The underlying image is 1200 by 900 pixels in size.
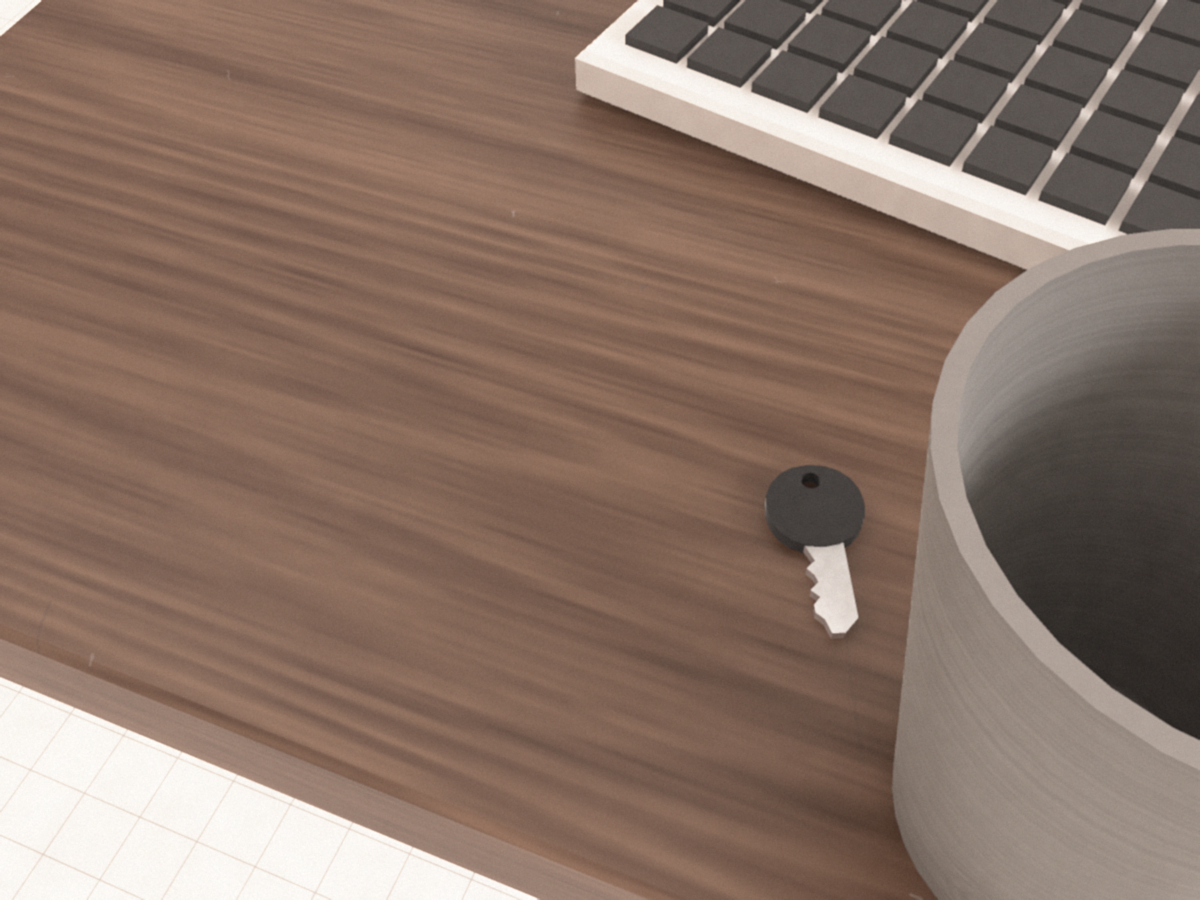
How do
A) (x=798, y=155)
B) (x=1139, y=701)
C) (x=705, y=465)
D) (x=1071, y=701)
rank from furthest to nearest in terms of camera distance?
(x=798, y=155) > (x=705, y=465) > (x=1139, y=701) > (x=1071, y=701)

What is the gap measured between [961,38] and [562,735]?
8.46 inches

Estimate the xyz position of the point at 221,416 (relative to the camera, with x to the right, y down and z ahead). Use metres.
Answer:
(-0.083, -0.007, 0.270)

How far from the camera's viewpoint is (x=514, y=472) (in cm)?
25.9

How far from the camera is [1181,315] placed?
0.167 m

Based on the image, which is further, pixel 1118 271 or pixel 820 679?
pixel 820 679

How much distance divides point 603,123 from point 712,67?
3.3 cm

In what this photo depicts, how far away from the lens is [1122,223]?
0.278 metres

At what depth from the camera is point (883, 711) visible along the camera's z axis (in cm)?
22.5

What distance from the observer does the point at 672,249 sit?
0.981ft

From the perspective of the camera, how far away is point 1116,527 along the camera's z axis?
198mm

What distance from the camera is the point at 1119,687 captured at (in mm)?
223

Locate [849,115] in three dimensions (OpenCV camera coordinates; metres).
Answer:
(0.061, -0.082, 0.302)

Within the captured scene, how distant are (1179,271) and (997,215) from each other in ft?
0.420

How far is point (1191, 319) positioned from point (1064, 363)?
18 millimetres

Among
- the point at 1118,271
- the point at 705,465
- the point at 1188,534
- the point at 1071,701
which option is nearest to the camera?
the point at 1071,701

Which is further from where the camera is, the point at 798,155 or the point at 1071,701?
the point at 798,155

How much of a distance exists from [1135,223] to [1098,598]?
107 mm

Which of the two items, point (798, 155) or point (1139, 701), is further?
point (798, 155)

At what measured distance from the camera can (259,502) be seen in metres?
0.256

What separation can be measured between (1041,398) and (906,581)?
7.6 cm

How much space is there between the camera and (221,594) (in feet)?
0.796

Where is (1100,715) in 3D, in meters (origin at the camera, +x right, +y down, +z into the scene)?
(0.049, 0.026, 0.121)
